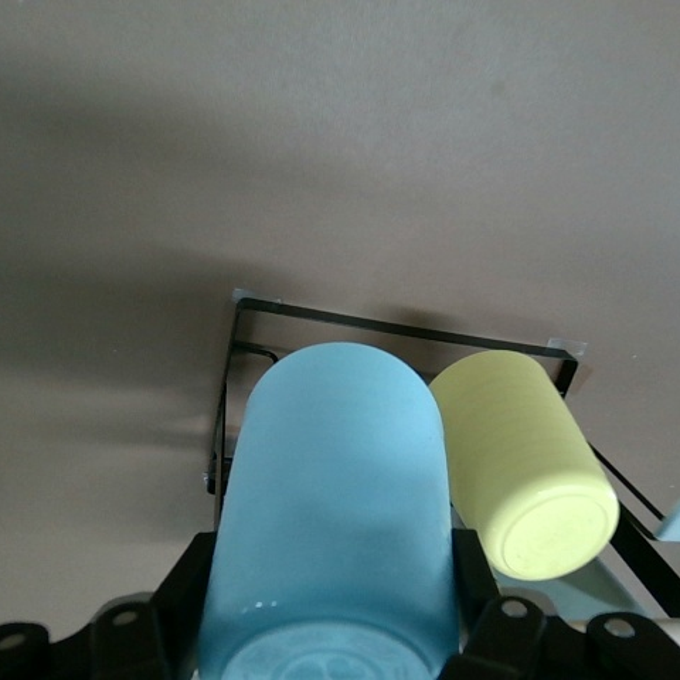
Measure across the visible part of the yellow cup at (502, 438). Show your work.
Real span ≈ 10.9 cm
Edge pixels: (456, 361), (579, 568)
Span in pixels = sqrt((579 - 456)^2 + (568 - 361)^2) = 241 px
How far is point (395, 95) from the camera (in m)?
0.289
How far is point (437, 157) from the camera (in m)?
0.308
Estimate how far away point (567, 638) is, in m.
0.109
